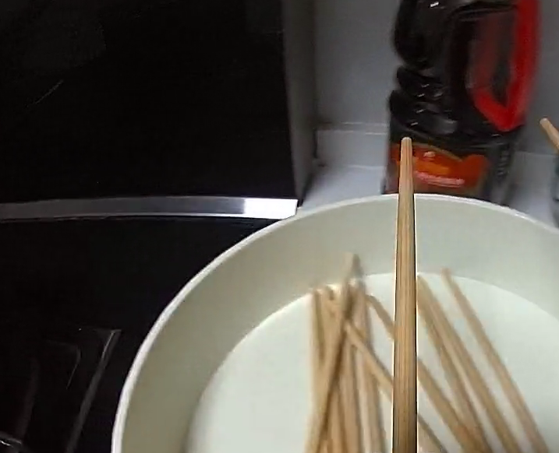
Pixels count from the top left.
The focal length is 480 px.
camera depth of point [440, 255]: 11.6 in
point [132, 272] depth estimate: 15.2 in
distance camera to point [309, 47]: 15.1 in
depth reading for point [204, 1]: 12.3 in
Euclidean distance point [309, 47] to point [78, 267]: 10.5 in
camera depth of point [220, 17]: 12.5 in
